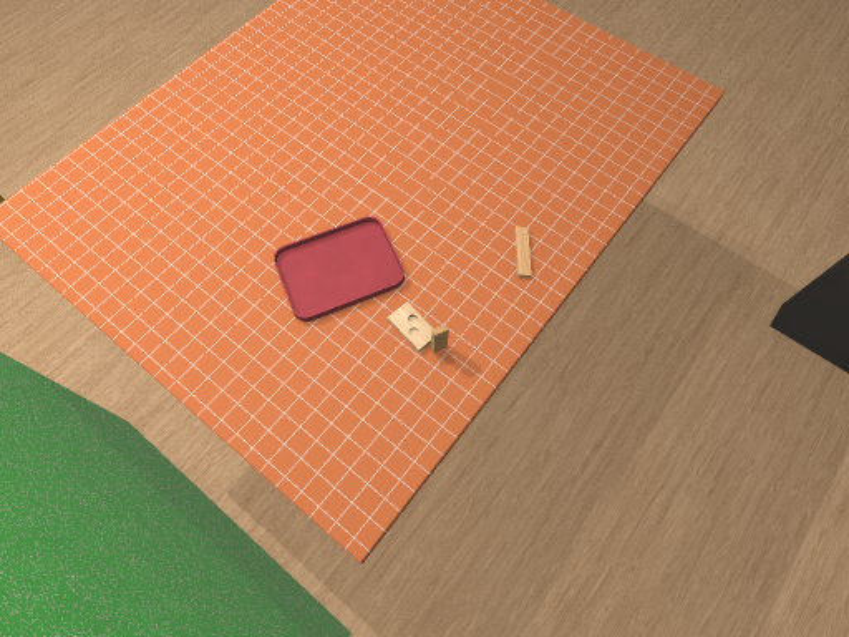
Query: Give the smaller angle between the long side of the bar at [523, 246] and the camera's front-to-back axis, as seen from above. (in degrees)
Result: 0 deg
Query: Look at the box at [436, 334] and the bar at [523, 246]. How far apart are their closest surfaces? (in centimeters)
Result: 18 cm
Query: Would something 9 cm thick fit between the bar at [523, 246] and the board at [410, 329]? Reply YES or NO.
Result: YES
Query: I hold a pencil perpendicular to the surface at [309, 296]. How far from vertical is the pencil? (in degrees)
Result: 0 deg
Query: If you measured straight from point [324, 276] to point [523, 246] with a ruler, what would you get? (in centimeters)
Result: 35 cm
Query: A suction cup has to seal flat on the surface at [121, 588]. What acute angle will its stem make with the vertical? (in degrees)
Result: 90 deg
